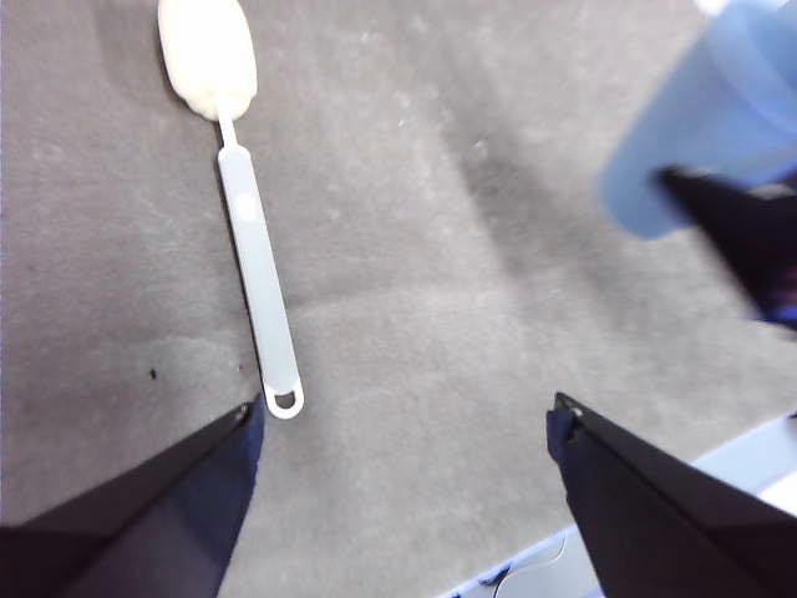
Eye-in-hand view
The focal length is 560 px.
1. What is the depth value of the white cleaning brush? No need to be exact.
The range from the camera to the white cleaning brush is 34cm.
